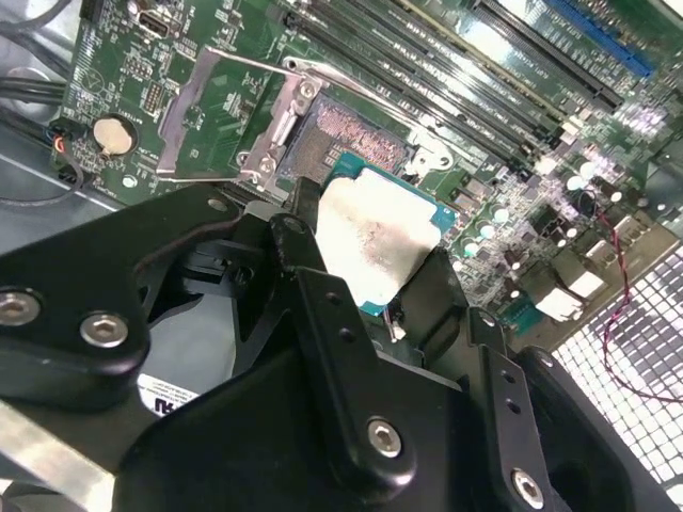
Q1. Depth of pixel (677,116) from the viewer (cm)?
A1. I'd estimate 21.6 centimeters.

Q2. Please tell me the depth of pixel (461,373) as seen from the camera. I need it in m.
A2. Somewhere near 0.101 meters.

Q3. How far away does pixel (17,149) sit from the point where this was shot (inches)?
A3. The depth is 9.4 inches.

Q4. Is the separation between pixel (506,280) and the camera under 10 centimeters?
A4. no

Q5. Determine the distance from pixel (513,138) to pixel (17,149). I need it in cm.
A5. Somewhere around 27.7 centimeters.

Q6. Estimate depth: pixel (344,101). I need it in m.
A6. Maybe 0.215 meters.

